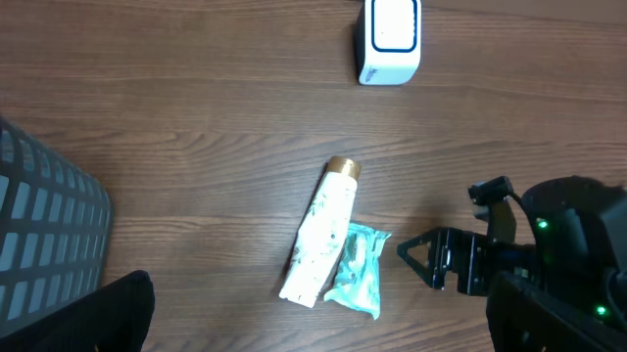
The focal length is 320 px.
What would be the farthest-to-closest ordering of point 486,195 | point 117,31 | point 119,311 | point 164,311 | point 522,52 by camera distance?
point 522,52 → point 117,31 → point 164,311 → point 486,195 → point 119,311

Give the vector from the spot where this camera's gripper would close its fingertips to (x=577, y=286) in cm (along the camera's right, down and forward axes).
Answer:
(21.8, 5.7, 16.5)

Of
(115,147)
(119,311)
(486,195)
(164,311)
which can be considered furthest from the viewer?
(115,147)

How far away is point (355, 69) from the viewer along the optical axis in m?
0.535

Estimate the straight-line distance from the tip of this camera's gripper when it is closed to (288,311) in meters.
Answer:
0.382

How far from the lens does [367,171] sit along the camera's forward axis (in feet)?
1.646

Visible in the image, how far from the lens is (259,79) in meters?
0.505

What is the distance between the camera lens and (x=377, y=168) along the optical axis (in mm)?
505

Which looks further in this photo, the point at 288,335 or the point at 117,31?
the point at 117,31

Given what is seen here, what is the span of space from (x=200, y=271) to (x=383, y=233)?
268 mm

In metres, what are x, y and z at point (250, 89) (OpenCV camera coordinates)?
(-0.102, -0.138, 0.500)

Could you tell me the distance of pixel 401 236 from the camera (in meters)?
0.489

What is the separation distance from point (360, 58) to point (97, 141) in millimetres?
413

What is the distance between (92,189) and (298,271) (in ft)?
0.854

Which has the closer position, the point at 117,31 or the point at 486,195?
the point at 486,195

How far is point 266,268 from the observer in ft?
1.477

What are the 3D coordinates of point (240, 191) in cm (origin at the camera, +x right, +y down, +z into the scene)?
(-10.9, 2.1, 46.6)

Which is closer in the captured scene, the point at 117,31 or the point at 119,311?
the point at 119,311

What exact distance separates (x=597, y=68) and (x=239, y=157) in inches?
27.69

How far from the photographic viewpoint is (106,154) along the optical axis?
44.8 centimetres

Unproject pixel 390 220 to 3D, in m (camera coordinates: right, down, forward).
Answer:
(0.116, 0.067, 0.491)

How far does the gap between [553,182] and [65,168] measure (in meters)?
0.449

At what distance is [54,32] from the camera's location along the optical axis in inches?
18.55

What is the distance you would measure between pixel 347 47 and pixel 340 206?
0.283 m

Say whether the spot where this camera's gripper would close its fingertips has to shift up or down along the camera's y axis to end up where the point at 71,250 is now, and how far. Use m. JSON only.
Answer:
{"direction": "down", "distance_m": 0.039}

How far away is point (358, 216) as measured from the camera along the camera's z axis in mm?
485

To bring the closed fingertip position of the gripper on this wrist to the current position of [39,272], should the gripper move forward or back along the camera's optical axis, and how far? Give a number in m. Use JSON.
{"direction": "forward", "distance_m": 0.161}
